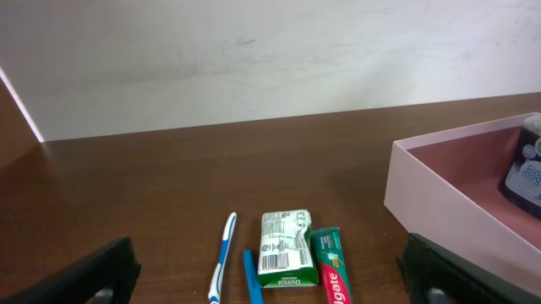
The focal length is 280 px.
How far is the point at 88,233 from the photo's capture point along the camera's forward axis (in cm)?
35.7

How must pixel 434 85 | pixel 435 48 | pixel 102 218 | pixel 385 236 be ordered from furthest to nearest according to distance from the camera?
pixel 434 85 > pixel 435 48 > pixel 102 218 > pixel 385 236

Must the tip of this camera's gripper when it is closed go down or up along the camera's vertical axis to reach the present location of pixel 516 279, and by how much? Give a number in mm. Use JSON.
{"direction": "down", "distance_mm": 55}

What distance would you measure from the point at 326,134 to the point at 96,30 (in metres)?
0.488

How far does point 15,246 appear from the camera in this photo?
350mm

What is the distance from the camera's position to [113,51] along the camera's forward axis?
544mm

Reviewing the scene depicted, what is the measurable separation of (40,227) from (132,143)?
243 millimetres

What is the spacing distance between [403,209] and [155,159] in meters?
0.424

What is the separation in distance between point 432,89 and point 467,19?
0.142m

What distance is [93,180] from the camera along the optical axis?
0.471 m

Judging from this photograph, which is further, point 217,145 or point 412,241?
point 217,145

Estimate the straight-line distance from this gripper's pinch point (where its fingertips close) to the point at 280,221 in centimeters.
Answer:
21.0

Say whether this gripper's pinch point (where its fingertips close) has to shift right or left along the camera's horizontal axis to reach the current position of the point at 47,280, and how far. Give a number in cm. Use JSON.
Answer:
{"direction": "left", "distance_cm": 5.2}

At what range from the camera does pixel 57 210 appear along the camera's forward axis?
0.407 metres

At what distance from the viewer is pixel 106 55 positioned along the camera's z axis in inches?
21.54

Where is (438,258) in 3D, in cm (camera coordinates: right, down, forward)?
(4.6, 2.9, 7.5)

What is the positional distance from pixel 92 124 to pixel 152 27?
0.887 feet

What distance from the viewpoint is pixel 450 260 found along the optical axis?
7.2 centimetres

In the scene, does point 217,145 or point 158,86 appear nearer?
point 217,145

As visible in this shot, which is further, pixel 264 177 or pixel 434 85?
pixel 434 85

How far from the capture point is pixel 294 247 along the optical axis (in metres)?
0.264

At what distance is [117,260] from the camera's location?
0.084 metres

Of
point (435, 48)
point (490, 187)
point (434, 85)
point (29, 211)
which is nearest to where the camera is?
point (490, 187)

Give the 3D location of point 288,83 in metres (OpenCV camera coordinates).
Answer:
(0.037, -0.148, 0.584)

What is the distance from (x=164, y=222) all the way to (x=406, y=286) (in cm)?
29.0

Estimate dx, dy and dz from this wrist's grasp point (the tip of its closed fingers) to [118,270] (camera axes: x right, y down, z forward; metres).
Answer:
(-0.046, 0.003, -0.011)

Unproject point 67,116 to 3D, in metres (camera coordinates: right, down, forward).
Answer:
(-0.459, -0.082, 0.611)
